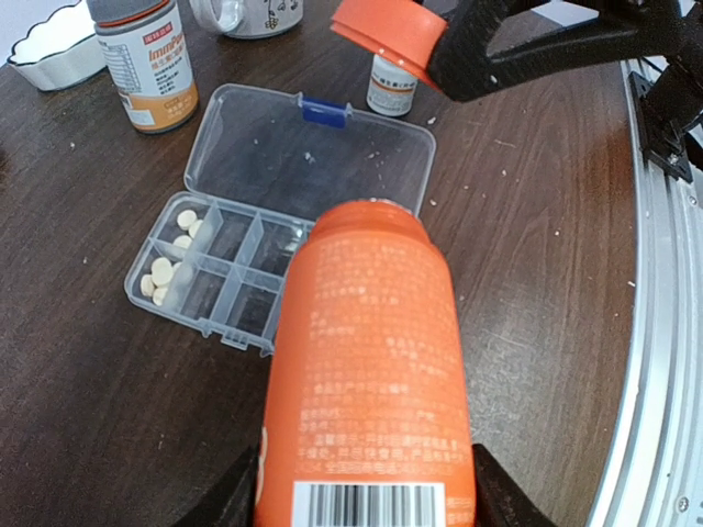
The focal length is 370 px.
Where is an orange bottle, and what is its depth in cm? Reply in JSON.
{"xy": [367, 439], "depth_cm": 6.3}
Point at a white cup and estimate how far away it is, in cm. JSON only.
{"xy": [237, 19], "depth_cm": 24.6}
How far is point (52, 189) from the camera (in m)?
0.192
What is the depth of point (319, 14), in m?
0.311
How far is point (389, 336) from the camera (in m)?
0.077
